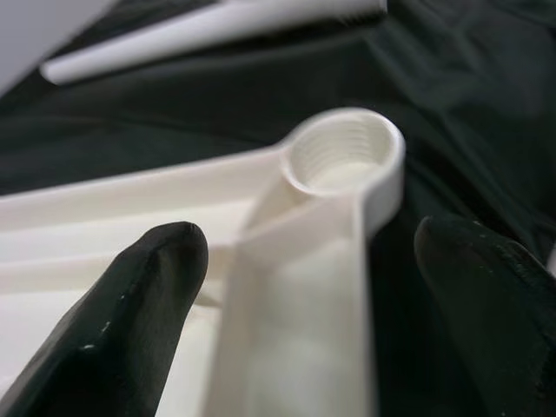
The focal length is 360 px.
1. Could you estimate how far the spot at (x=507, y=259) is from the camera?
approx. 2.7 inches
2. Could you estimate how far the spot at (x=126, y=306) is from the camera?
approx. 2.4 inches
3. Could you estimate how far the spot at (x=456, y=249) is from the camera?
approx. 3.2 inches
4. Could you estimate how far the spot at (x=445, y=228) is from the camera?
approx. 3.5 inches
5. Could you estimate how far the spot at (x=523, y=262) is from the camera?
approx. 2.7 inches
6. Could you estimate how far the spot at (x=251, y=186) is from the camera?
approx. 7.6 inches
